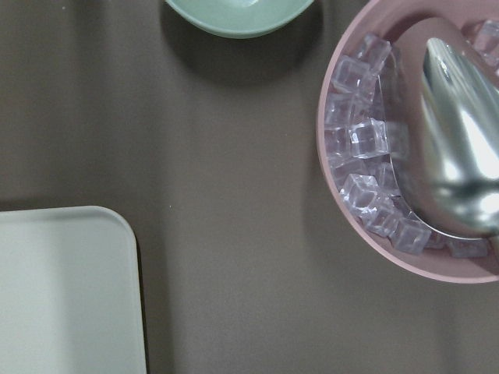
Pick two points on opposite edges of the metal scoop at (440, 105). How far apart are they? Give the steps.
Real size ≈ 14.7 cm
Edge pixels: (440, 18), (440, 231)
Size in the image = 231 - 18 = 213 px
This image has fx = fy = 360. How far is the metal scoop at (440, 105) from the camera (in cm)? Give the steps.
Depth = focal length · real size / size in the image = 360 · 14.7 / 213 = 24.8 cm
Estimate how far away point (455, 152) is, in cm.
22.8
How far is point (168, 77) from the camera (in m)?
0.302
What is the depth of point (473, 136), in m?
0.225
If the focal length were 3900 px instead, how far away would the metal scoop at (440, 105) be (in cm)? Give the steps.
Depth = focal length · real size / size in the image = 3900 · 14.7 / 213 = 269.2 cm
